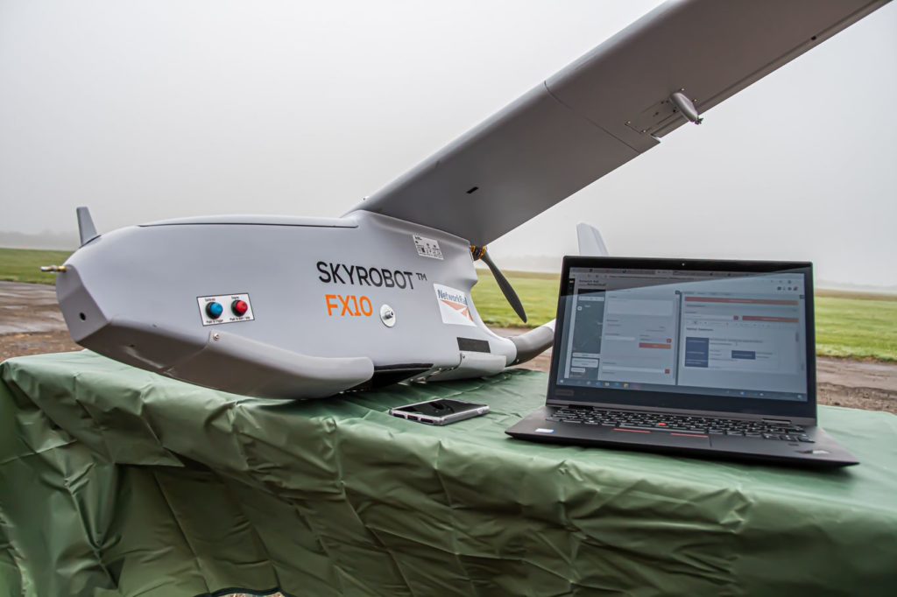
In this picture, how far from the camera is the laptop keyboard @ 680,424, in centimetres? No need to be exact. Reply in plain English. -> Around 76cm.
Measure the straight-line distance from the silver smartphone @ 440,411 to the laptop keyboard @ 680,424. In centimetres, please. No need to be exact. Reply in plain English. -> Approximately 30cm.
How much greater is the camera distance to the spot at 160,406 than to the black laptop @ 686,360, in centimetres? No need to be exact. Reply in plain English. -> by 12cm
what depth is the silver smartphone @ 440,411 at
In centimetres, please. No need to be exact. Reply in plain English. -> Depth: 85cm.
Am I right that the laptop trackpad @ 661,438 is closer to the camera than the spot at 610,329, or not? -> yep
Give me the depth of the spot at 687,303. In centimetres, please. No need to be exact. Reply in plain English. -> Roughly 84cm.
